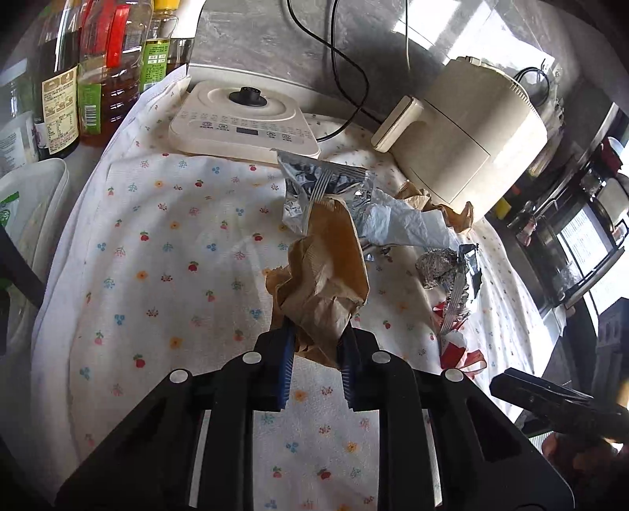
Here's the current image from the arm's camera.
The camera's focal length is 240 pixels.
Guess how far the point at <357, 258> is from the lens. I need it in cm. Format: JSON
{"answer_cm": 10.6}
distance from the point at <150, 132> to the point at <461, 340> (cm)? Format: JSON
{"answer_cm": 38.7}
I need to know which of the point at <413, 56> and the point at <257, 293> is farther from the camera. Format: JSON
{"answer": "point at <413, 56>"}
